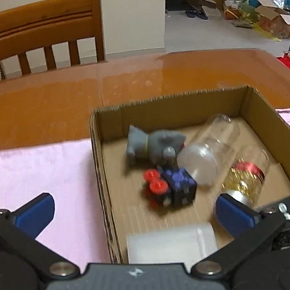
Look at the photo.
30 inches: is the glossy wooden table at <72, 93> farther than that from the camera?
nope

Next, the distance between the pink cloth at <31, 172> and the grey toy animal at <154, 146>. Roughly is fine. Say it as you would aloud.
seven inches

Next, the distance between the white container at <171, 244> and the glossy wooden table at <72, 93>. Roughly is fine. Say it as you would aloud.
fourteen inches

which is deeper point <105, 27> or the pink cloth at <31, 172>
point <105, 27>

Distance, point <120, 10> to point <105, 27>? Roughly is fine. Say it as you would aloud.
eight inches

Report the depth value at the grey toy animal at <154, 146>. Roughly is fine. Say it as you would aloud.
twelve inches

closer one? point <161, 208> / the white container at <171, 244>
the white container at <171, 244>

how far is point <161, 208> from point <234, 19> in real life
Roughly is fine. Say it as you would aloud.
one hundred thirty-eight inches

